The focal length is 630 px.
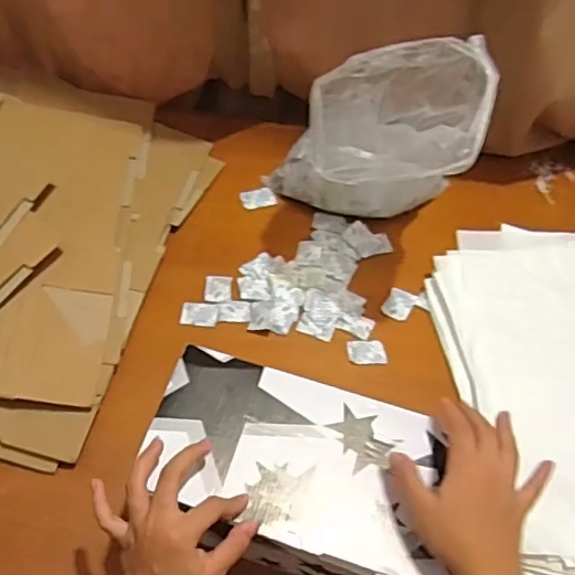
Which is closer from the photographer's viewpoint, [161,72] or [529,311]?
[529,311]

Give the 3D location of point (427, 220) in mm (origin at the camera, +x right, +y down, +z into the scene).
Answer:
(167, -77, 828)

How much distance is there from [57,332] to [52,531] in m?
0.206

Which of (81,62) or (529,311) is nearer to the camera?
(529,311)

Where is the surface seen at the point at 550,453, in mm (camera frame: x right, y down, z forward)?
(255, 167, 649)

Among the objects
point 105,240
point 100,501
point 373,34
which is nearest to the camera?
point 100,501

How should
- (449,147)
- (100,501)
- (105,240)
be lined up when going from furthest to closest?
(105,240) > (449,147) > (100,501)

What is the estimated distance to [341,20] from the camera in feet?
2.676

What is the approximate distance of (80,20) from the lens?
796 mm

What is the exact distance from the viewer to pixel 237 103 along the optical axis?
3.143 ft

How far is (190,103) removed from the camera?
971mm

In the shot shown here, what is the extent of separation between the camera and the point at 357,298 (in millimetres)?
748

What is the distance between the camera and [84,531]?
1.818 feet

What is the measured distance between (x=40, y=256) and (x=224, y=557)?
39.1cm

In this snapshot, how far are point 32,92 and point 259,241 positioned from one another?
0.371 m

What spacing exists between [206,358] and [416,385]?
24.5cm

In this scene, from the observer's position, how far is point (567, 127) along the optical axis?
2.799ft

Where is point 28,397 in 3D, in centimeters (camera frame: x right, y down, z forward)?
(-26.5, 11.3, 60.5)

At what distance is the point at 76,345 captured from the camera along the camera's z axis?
0.642m

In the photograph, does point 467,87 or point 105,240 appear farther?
point 105,240

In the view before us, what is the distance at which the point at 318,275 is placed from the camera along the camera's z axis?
0.756 metres

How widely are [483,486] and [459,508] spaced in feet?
0.096

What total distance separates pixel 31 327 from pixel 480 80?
482 mm
